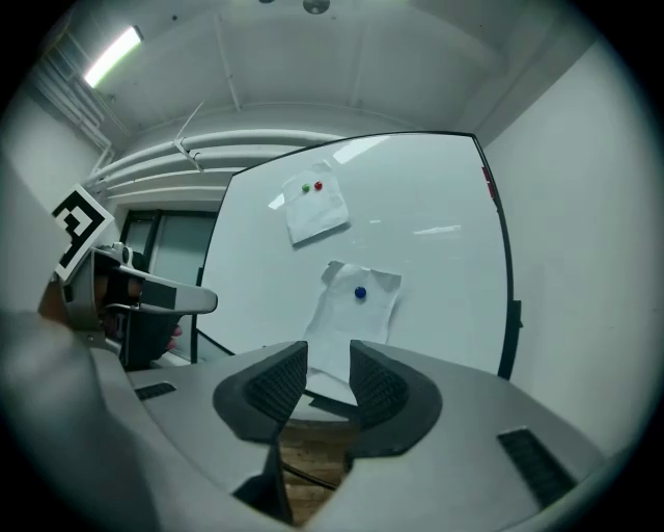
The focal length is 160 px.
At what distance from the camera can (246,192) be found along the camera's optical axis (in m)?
0.669

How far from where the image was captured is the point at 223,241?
2.120ft

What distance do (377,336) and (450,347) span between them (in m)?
0.180

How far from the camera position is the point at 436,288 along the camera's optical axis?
332 mm

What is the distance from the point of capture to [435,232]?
36.0 centimetres

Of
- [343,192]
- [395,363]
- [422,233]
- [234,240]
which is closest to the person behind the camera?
[395,363]

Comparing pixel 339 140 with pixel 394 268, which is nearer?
pixel 394 268

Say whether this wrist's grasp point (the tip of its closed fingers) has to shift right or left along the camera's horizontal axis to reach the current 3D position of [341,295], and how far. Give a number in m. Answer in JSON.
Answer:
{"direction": "right", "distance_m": 0.033}

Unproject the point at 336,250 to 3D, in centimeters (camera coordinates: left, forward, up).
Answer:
(-1.3, 44.2, 3.5)

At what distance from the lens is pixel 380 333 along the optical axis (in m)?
0.350

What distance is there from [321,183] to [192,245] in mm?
1851

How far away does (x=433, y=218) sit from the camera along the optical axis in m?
0.368

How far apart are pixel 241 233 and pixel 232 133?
830 millimetres

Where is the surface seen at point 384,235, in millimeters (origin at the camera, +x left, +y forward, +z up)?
(-140, 405, 75)

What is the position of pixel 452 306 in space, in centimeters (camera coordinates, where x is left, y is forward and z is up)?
(-28.4, 30.9, -10.0)

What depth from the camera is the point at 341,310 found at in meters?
0.396

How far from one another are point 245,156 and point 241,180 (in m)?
0.495

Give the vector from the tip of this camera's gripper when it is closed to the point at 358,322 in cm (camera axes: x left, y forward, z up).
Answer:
(-7.3, 26.8, -9.5)

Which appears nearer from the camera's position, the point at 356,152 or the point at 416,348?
the point at 416,348

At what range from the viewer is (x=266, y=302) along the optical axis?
0.485m

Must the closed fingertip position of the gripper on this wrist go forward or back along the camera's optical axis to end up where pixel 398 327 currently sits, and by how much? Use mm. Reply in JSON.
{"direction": "forward", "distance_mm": 235}

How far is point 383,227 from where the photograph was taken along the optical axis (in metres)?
0.410

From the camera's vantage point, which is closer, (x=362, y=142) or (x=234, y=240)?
(x=362, y=142)

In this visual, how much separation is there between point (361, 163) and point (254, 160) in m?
0.999

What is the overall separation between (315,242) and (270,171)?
467mm

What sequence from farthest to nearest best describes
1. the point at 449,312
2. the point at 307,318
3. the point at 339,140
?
the point at 339,140 → the point at 307,318 → the point at 449,312

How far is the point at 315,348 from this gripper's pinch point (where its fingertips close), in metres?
0.339
